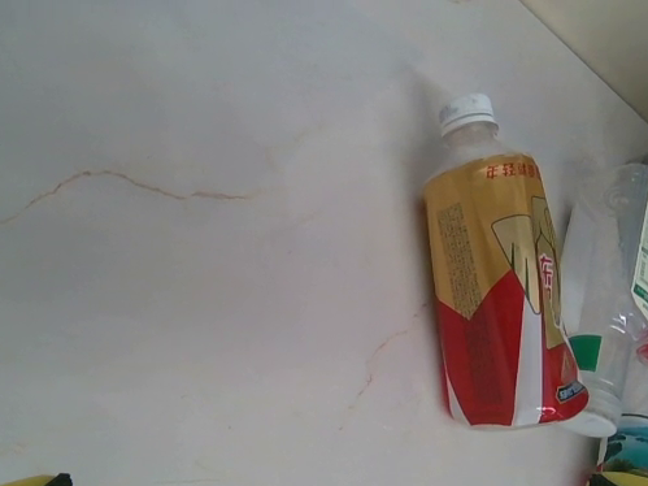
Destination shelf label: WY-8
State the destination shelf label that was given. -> The destination shelf label is WY-8.
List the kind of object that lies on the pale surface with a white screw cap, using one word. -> Bottle
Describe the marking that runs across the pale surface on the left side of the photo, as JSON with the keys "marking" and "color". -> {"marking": "thin wavy vein-like line", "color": "brown"}
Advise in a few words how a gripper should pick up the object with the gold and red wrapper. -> Grip gently around its middle
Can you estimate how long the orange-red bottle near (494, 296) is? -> 18.1 cm.
